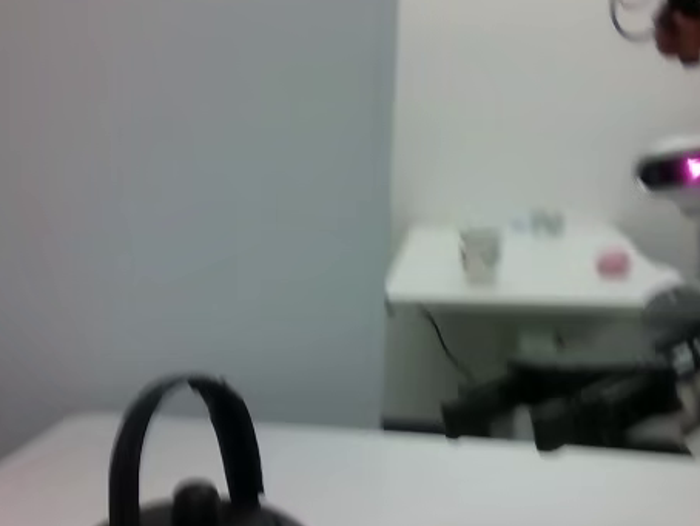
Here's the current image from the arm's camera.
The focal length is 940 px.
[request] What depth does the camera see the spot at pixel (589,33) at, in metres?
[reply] 2.60 metres
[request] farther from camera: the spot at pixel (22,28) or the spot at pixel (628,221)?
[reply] The spot at pixel (628,221)
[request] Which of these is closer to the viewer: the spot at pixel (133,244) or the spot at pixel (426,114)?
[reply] The spot at pixel (133,244)
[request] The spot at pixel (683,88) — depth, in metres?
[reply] 2.60 metres
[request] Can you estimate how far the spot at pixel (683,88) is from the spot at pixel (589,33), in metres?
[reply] 0.30 metres
